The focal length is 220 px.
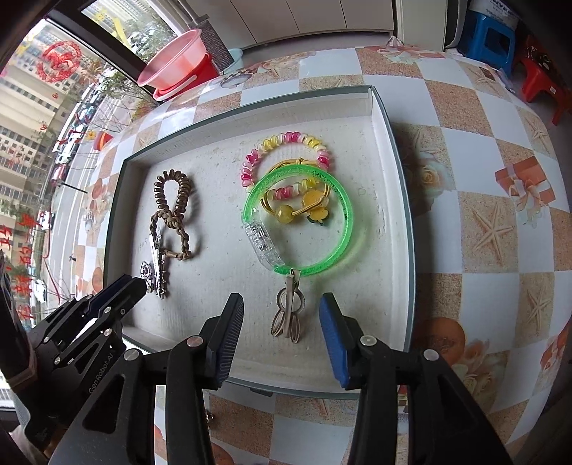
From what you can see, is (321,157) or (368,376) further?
(321,157)

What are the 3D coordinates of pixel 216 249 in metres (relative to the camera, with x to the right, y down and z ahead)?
(-0.054, 0.005, 0.180)

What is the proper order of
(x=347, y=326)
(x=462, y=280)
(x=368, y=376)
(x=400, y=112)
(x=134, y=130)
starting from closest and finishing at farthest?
(x=368, y=376)
(x=347, y=326)
(x=462, y=280)
(x=400, y=112)
(x=134, y=130)

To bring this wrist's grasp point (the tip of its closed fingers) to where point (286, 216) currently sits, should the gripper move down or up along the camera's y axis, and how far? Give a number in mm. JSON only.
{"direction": "up", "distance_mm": 56}

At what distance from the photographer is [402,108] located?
0.15m

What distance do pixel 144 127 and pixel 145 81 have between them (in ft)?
2.43

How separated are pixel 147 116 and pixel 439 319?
456mm

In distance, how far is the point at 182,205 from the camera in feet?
0.61

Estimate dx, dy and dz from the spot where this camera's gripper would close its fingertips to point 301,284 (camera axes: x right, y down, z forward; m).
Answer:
(0.014, -0.008, 0.024)

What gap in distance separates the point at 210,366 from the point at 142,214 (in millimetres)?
227

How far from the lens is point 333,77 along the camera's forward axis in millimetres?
170

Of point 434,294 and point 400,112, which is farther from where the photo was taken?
point 400,112

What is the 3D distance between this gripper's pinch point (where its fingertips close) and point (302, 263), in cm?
3.7

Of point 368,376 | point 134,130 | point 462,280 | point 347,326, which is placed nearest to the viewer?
point 368,376

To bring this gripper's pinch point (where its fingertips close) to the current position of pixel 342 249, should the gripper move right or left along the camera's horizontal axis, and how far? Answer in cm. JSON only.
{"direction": "right", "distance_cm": 3.8}

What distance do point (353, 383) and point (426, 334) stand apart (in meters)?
0.10

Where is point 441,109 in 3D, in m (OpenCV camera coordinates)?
(0.150, -0.125, 0.133)

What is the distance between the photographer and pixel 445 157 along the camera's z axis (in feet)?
0.43

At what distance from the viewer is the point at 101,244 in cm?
26.9

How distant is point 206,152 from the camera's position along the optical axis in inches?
8.09

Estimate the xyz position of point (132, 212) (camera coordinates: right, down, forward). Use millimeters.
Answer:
(-189, -41, 235)

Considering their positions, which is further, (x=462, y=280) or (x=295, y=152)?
(x=295, y=152)

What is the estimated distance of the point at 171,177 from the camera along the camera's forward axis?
196 mm

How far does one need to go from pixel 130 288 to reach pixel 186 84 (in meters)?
0.98

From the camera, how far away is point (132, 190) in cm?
23.3

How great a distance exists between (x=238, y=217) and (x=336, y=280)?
92 mm

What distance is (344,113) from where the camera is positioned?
0.16 metres
